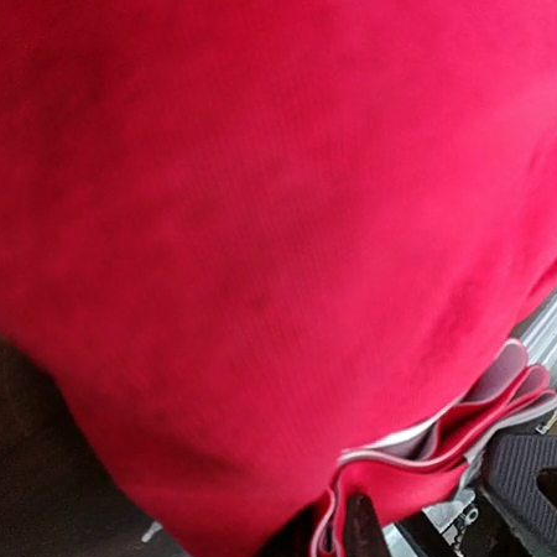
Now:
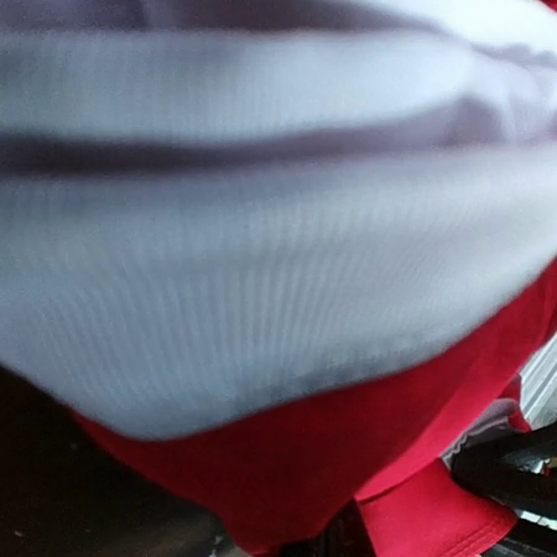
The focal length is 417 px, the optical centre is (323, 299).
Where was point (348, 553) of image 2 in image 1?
on the gripper
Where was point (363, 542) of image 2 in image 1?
on the gripper
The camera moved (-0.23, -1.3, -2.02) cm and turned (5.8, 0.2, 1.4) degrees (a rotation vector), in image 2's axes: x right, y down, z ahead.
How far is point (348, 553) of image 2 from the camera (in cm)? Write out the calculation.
Same point in image 1: it moves with the camera, so can't triangulate
Estimated depth ≈ 6.7 cm
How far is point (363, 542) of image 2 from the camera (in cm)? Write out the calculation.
Same point in image 1: it moves with the camera, so can't triangulate
Estimated depth ≈ 7.0 cm
